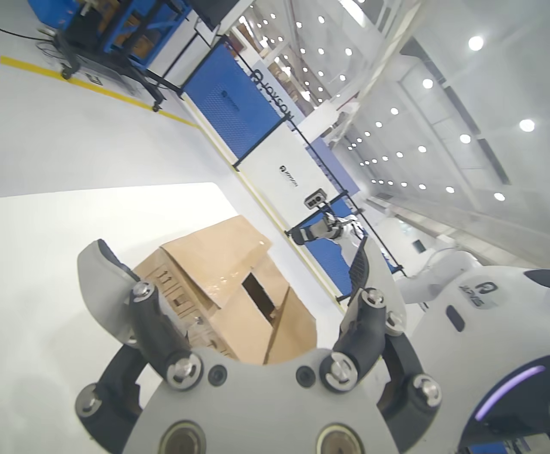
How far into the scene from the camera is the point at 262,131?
10.102ft

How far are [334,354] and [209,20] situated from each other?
293.8 cm

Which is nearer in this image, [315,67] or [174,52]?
[174,52]

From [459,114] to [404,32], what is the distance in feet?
6.807

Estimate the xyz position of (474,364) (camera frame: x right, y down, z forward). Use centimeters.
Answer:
(33.7, 21.3, 29.3)

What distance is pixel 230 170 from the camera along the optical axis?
317.4cm

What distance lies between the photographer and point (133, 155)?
1.550 meters

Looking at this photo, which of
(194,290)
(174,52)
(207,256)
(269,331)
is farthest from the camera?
(174,52)

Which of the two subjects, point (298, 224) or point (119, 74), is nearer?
point (119, 74)

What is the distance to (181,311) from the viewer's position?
10.99 inches

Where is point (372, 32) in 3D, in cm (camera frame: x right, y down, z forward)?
(245.0, -442.4, 422.6)

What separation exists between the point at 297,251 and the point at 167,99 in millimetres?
2978

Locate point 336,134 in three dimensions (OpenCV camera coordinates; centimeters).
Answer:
(244.4, -319.3, 674.2)

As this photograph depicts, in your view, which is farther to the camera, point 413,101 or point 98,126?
point 413,101

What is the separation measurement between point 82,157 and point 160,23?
2.173 meters

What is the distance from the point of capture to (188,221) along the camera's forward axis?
0.622 metres

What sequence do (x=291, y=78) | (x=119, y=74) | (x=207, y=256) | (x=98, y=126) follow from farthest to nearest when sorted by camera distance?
(x=291, y=78), (x=119, y=74), (x=98, y=126), (x=207, y=256)

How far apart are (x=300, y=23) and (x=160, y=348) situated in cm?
791.9

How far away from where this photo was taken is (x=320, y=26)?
16.631 feet

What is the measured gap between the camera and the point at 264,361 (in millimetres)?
313

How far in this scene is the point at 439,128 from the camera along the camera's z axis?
460.9 cm

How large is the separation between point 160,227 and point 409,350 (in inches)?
21.47

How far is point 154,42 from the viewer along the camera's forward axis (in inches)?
93.18
